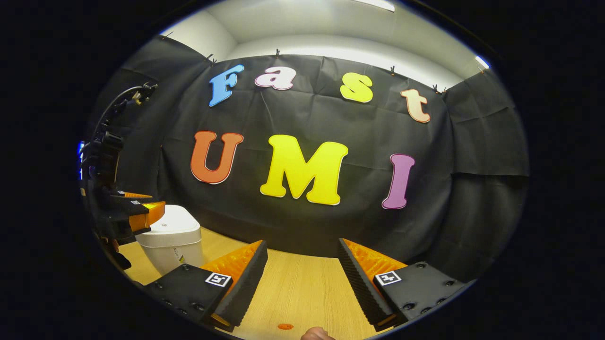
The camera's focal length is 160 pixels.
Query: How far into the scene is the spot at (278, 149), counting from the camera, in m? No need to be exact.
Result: That's 0.65 m.
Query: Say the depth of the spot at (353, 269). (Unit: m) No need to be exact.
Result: About 0.09 m.
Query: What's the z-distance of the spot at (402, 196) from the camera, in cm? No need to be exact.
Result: 62 cm or so.
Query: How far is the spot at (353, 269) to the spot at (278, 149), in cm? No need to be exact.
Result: My estimate is 61 cm.
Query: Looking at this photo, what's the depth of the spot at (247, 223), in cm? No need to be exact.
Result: Maybe 64 cm.
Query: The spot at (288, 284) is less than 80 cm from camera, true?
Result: yes
